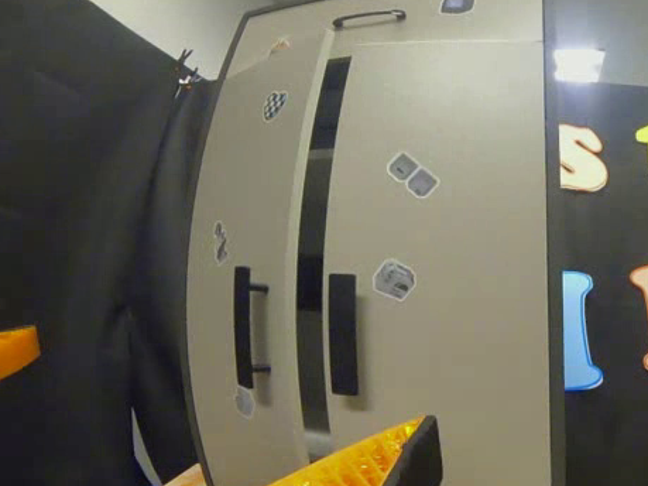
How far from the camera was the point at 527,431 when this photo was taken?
0.388 m

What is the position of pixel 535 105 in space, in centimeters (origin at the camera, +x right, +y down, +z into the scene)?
(22.2, -17.5, 43.3)

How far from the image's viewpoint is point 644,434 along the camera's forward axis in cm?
71.1

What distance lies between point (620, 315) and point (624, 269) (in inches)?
4.78

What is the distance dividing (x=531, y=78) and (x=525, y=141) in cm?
9.4

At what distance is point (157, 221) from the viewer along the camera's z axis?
4.567ft

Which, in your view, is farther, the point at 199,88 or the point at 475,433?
the point at 199,88

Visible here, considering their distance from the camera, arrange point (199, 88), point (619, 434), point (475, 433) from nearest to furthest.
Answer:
point (475, 433)
point (619, 434)
point (199, 88)

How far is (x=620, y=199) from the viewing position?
0.859 meters

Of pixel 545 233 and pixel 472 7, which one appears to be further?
pixel 472 7

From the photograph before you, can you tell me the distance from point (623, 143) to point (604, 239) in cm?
31.2

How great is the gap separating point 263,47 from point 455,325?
0.621 meters

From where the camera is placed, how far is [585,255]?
0.847 m

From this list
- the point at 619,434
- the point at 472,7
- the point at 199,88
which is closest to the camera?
the point at 472,7

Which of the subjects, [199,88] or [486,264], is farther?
[199,88]

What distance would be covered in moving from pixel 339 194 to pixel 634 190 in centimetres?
81.0

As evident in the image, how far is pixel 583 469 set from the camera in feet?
2.484

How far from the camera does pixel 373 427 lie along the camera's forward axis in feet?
1.375

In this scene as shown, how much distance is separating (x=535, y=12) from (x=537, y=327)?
0.465 m

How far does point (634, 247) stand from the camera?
2.671 feet

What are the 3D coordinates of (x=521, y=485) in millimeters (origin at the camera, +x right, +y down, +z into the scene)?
(173, 295, 381)

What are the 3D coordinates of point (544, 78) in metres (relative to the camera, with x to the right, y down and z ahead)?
(0.235, -0.218, 0.437)

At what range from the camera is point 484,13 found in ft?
1.742
